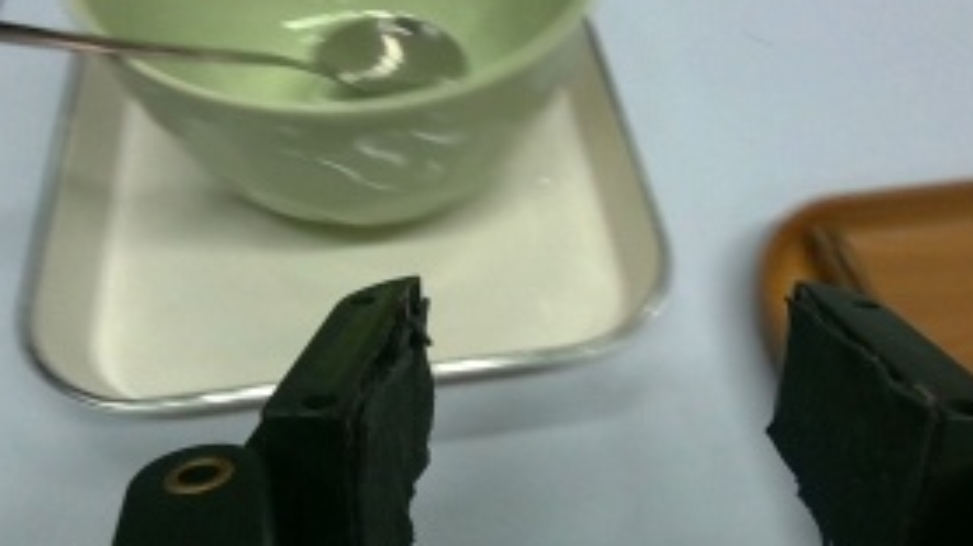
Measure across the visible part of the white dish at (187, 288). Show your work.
True size ≈ 15.0 cm
Edges: (39, 240), (655, 214)
Size in pixels = √((655 − 39)² + (240 − 214)²) = 617 px
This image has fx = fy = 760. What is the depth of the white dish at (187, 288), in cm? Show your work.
Distance from the camera = focal length × true size / size in pixels = 760 × 15.0 / 617 = 18.5 cm
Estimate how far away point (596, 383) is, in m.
0.189
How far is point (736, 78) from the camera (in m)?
0.256
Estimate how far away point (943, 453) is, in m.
0.072
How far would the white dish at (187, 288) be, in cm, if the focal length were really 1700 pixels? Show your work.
Distance from the camera = focal length × true size / size in pixels = 1700 × 15.0 / 617 = 41.3 cm
